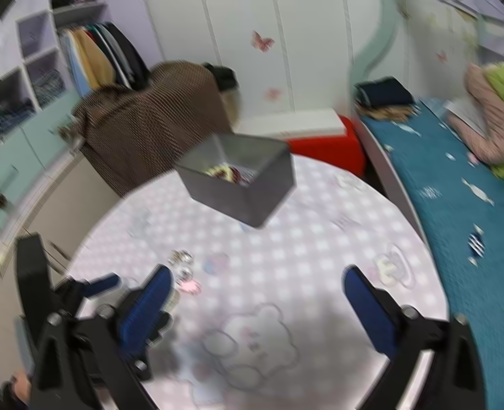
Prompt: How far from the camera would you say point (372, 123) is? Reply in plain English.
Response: About 912 mm from the camera.

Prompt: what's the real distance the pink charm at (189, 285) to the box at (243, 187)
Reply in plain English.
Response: My estimate is 123 mm.

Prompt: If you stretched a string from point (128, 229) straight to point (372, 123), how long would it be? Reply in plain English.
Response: It comes to 1125 mm.

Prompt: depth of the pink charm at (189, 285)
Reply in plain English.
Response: About 217 mm.

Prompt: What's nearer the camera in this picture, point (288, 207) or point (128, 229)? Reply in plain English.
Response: Should be point (288, 207).

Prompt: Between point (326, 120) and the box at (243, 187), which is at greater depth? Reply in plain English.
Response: I'd go with point (326, 120).

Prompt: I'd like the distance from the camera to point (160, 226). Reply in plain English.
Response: I'd say 304 mm.

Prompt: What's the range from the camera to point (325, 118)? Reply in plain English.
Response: The camera is 1110 mm from point (325, 118).

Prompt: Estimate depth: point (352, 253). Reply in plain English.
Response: It's roughly 202 mm from the lens.

